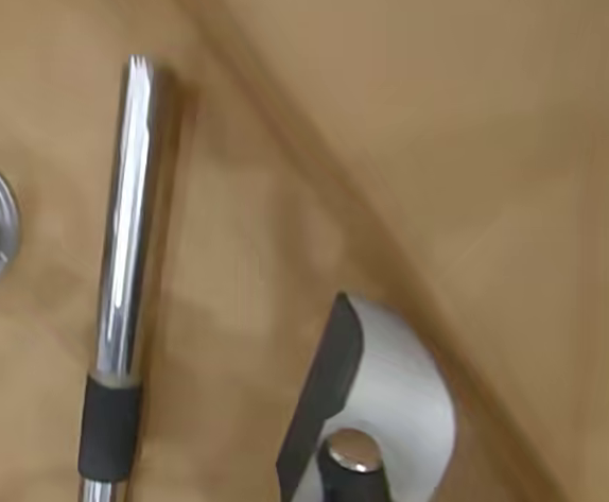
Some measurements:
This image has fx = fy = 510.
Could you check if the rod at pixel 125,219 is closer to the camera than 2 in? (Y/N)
N
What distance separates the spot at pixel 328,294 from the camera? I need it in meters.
0.142 m
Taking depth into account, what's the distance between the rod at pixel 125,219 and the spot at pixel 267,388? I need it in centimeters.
6.2 cm
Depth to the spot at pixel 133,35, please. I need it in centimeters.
14.1 cm
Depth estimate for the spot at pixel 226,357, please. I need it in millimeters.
146 mm
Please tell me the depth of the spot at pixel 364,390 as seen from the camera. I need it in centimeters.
9.1 cm
